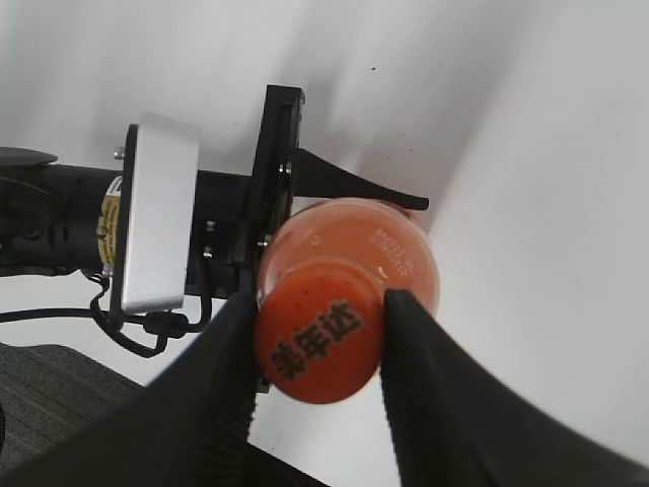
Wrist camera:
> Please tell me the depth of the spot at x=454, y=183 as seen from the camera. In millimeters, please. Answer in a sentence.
The estimated depth of the spot at x=454, y=183 from the camera is 332 mm.
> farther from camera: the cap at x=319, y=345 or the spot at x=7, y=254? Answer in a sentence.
Comparing the spot at x=7, y=254 and the cap at x=319, y=345, the more distant object is the spot at x=7, y=254.
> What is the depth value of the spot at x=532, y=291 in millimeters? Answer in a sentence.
The spot at x=532, y=291 has a depth from the camera of 327 mm.
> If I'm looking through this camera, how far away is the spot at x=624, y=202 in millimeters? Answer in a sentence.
In this image, the depth of the spot at x=624, y=202 is roughly 312 mm.
